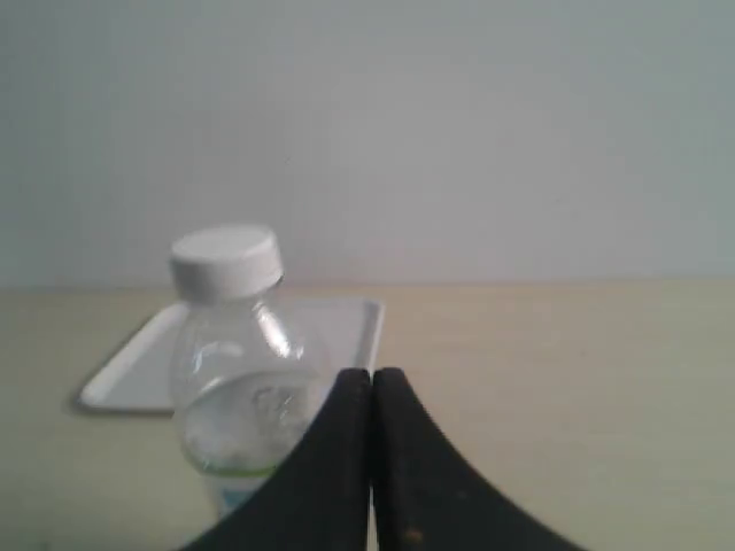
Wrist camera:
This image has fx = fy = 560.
(1) Depth ordering question: the spot at (240, 257) in front of the spot at (94, 169) relative to the camera? Answer yes or no.
Solution: Yes
(2) Compute the depth of the spot at (618, 504) in camera coordinates. A rough figure will do.
Solution: Roughly 33 cm
(3) Does the camera see the spot at (392, 315) at a greater distance than the spot at (643, 498)? Answer yes or no.
Solution: Yes
